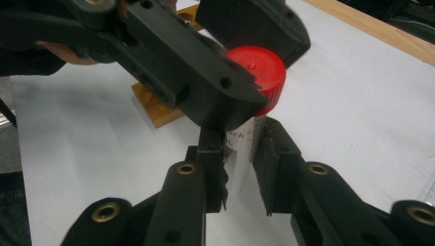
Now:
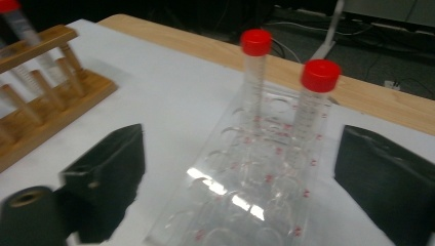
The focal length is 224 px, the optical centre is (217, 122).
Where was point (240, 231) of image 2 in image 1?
out of view
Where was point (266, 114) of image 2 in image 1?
out of view
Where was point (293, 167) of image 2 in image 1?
out of view
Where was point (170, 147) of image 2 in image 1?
[372, 129]
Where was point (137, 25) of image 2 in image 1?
out of view
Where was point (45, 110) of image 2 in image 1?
hidden
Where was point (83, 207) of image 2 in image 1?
on the gripper
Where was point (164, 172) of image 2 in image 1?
[370, 153]
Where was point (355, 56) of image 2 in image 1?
out of view
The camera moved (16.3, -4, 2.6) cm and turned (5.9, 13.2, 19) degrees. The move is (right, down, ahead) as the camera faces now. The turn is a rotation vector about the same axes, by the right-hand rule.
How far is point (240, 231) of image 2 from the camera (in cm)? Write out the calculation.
Match in image 1: out of view, so can't triangulate
Depth: about 12.6 cm
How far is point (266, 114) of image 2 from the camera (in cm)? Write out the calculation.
Match in image 1: out of view, so can't triangulate
Depth: about 18.6 cm
